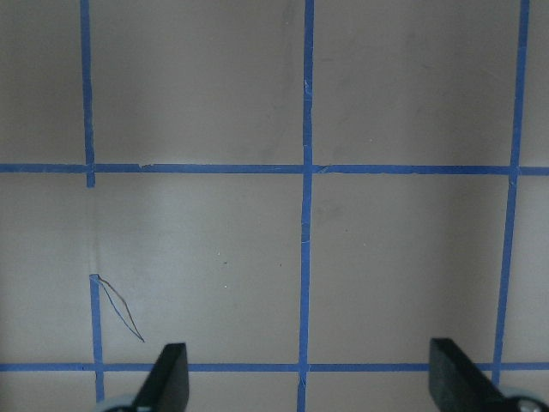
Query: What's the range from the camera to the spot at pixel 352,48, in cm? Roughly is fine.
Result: 44 centimetres
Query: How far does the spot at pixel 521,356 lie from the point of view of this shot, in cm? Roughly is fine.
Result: 49 centimetres
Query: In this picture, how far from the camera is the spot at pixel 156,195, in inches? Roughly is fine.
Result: 18 inches
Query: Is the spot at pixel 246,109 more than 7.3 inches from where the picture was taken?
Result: yes
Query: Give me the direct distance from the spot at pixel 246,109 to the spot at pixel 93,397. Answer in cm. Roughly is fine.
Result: 39 centimetres
